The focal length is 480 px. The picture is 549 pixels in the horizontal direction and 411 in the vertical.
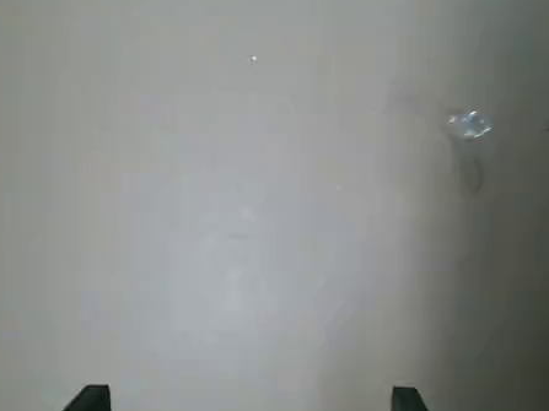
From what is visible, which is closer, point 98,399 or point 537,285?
point 98,399

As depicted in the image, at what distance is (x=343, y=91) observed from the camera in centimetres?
54.2

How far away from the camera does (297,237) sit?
1.871ft

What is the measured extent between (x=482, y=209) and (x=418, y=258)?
89mm

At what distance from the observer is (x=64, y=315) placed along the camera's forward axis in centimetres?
63.2

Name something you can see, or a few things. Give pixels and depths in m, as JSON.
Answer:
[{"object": "small vial", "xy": [471, 125], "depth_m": 0.525}]

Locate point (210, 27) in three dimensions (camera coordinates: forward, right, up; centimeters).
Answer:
(55.5, -7.2, 20.2)

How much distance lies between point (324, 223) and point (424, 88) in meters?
0.186

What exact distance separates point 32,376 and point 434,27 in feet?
2.228

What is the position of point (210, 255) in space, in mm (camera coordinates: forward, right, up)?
(590, -79, -63)

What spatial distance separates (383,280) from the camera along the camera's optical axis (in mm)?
561

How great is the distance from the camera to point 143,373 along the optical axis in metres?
0.625

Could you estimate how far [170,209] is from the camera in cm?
59.0

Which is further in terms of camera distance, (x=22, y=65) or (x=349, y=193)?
(x=22, y=65)

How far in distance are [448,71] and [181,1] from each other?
1.013 feet

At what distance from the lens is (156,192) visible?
0.590 metres

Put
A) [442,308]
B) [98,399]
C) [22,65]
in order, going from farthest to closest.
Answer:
[22,65] > [442,308] > [98,399]

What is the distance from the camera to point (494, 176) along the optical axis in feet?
1.730
